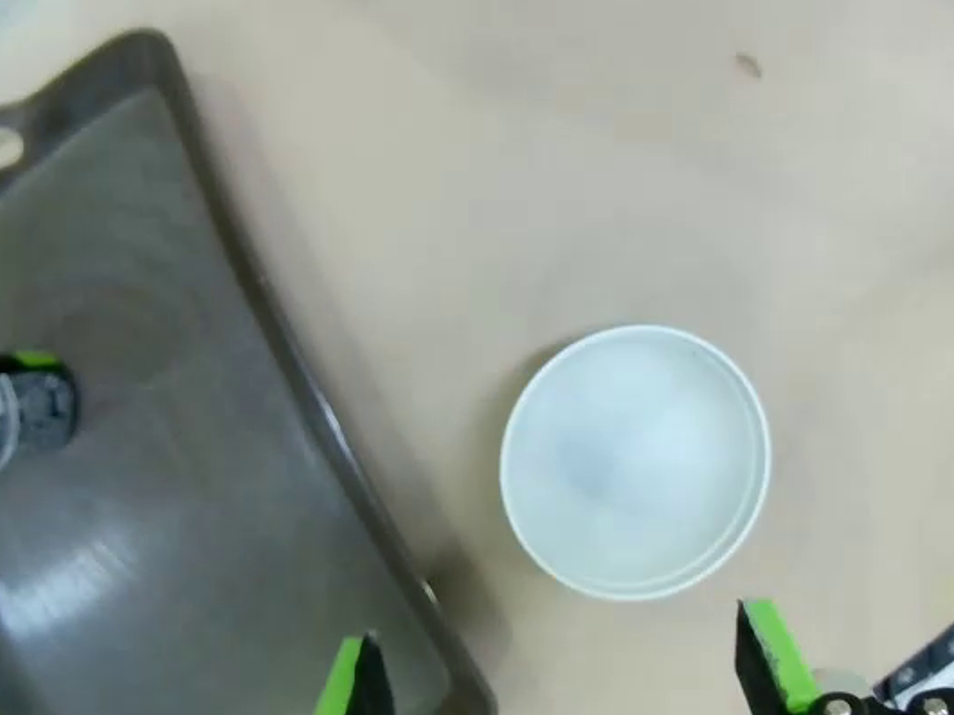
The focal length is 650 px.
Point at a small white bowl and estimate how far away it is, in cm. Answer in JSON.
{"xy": [638, 443], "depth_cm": 28.6}
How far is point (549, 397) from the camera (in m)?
0.28
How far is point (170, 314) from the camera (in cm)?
27.2
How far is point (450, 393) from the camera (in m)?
0.29
